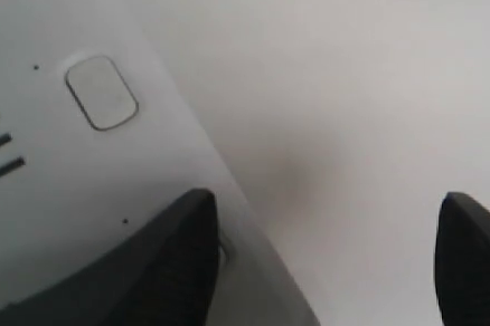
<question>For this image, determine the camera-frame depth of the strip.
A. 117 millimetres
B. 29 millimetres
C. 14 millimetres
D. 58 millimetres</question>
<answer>A</answer>
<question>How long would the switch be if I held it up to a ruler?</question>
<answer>16 millimetres.</answer>
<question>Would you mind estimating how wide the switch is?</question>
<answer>11 millimetres.</answer>
